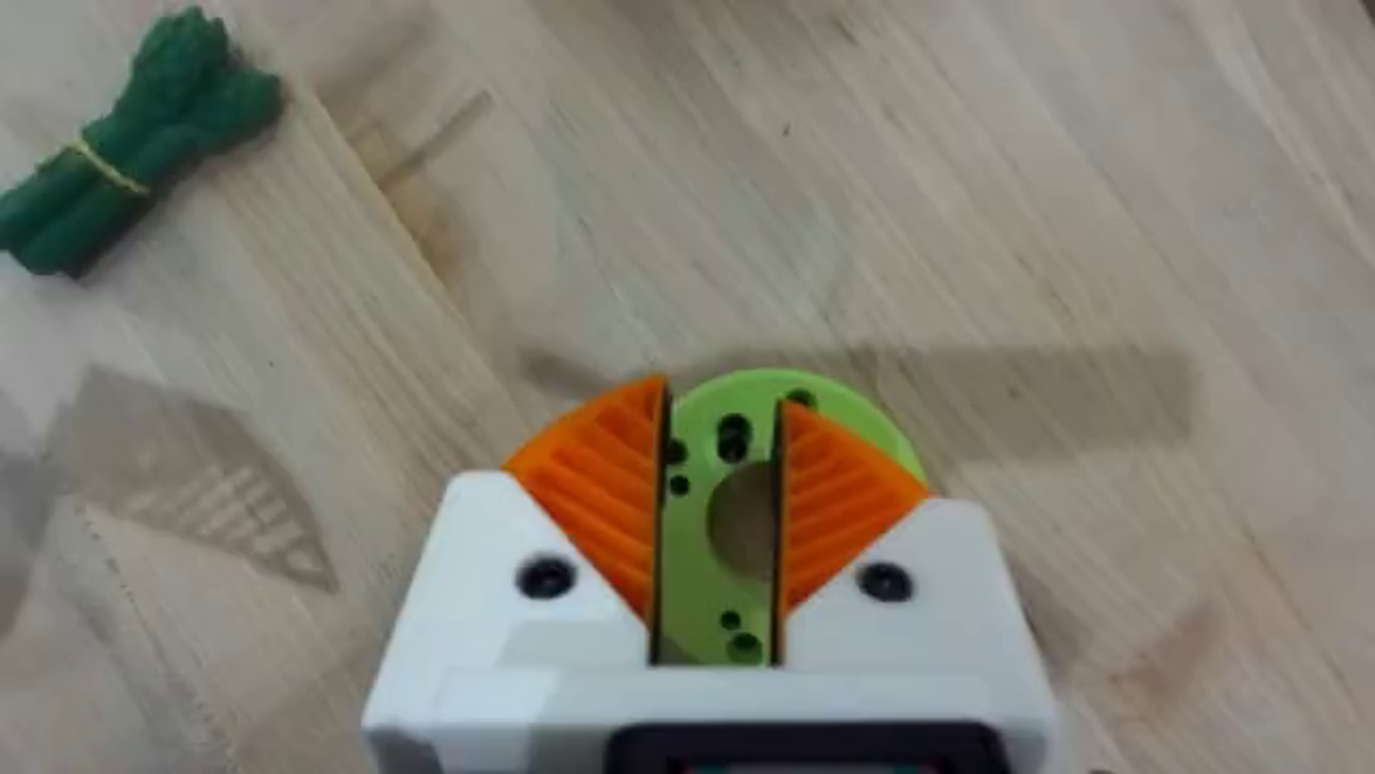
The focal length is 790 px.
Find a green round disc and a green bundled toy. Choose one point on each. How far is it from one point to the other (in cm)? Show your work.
Green round disc: pixel (714, 600), depth ≈ 21.5 cm
Green bundled toy: pixel (198, 99), depth ≈ 23.8 cm
Gap across the image ≈ 21.3 cm
Depth gap = 23.8 - 21.5 = 2.3 cm
Distance = sqrt(gap across the image^2 + depth gap^2) = sqrt(21.3^2 + 2.3^2) = 21.4 cm
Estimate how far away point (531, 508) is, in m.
0.152
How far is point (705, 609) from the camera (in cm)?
21.5
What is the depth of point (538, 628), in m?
0.125
